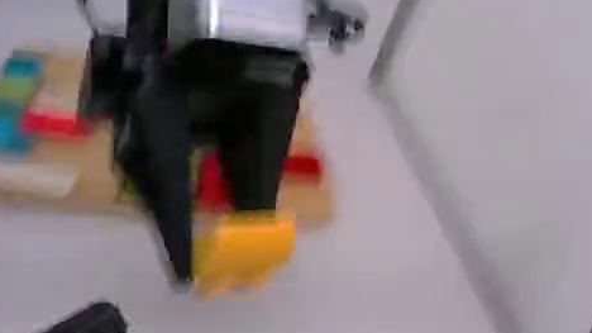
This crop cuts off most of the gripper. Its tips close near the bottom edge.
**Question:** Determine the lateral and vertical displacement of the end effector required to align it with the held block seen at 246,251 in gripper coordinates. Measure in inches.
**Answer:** left by 1.6 in / down by 1.5 in

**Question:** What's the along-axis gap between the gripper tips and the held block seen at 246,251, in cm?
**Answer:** around 7.3 cm

